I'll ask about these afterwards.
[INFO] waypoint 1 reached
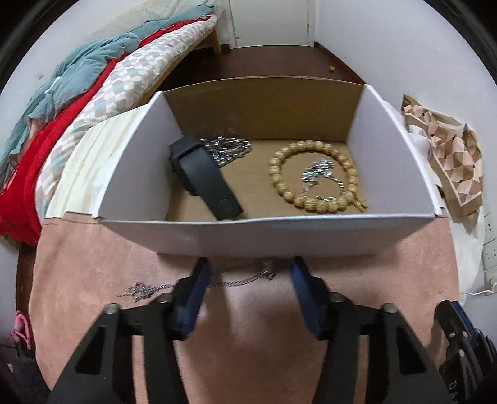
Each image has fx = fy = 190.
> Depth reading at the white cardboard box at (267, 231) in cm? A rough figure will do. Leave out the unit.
8
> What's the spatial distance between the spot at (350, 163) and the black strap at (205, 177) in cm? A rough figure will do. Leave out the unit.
13
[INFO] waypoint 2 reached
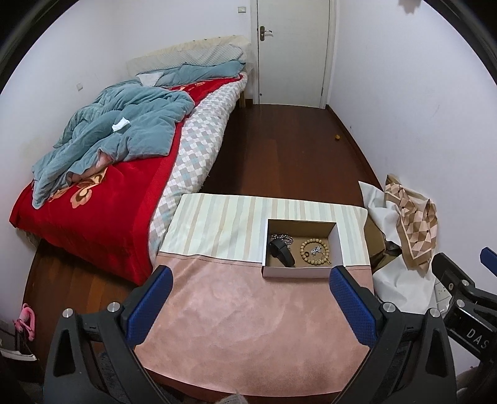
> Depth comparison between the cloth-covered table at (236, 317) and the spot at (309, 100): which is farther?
spot at (309, 100)
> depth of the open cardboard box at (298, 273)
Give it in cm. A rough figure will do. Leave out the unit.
40
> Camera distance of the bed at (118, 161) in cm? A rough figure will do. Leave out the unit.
67
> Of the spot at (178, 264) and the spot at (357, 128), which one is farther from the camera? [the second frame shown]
spot at (357, 128)
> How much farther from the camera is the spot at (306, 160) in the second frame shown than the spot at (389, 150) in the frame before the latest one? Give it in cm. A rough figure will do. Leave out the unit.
132
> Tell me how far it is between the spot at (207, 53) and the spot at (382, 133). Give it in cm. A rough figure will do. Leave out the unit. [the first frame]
228
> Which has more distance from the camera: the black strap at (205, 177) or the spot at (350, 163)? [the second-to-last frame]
spot at (350, 163)
